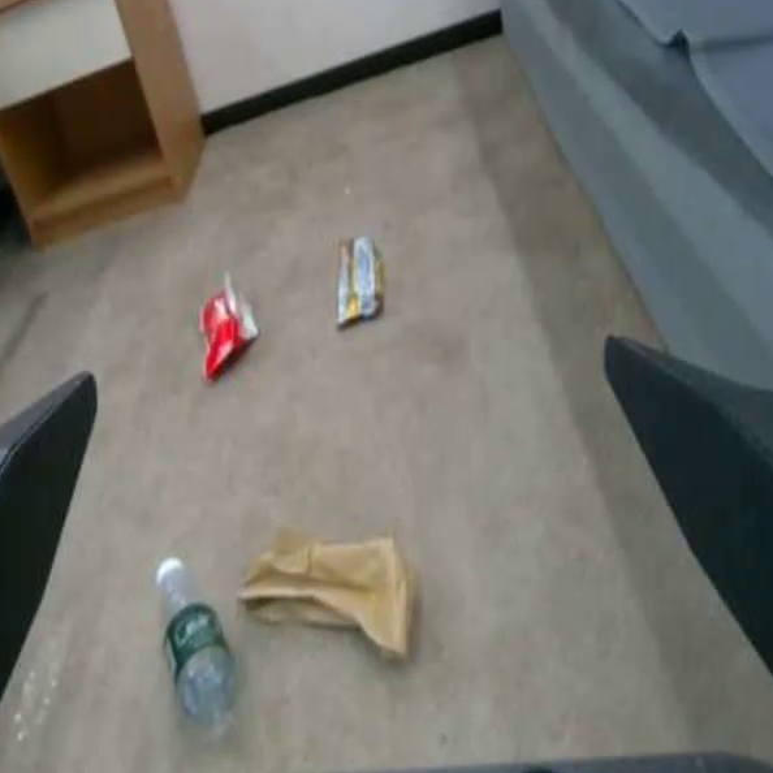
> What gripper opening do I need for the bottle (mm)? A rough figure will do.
56 millimetres
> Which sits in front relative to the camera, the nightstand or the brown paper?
the brown paper
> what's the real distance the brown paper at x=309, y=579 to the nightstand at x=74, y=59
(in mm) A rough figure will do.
1101 millimetres
